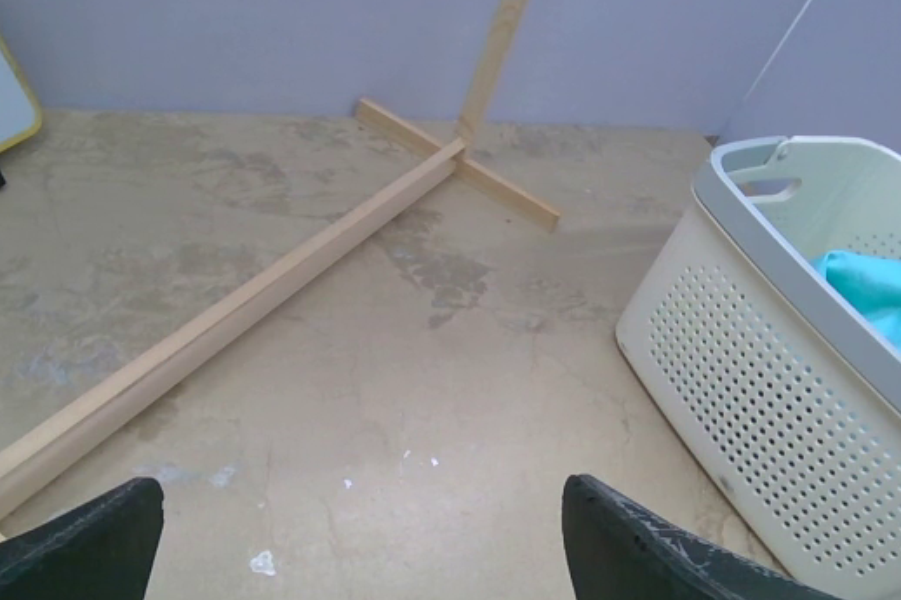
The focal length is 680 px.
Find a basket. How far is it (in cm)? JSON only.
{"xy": [813, 423], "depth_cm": 46.7}
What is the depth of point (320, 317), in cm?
58.1
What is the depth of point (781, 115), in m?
0.940
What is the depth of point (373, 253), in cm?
65.1
